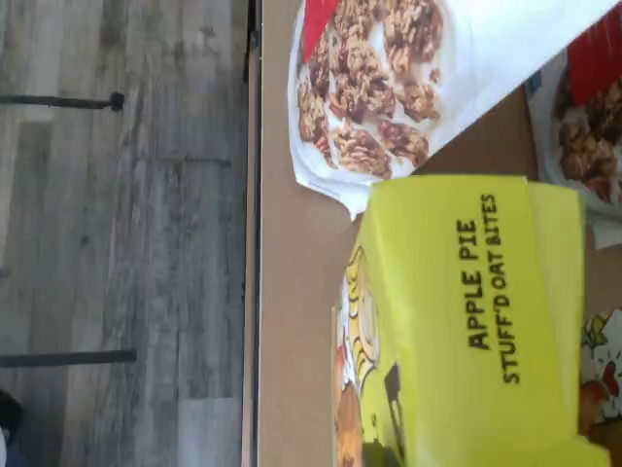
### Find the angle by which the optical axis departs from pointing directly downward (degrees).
21

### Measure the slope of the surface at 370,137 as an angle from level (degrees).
89

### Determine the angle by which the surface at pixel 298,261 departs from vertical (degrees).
90

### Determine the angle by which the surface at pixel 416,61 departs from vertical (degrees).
13

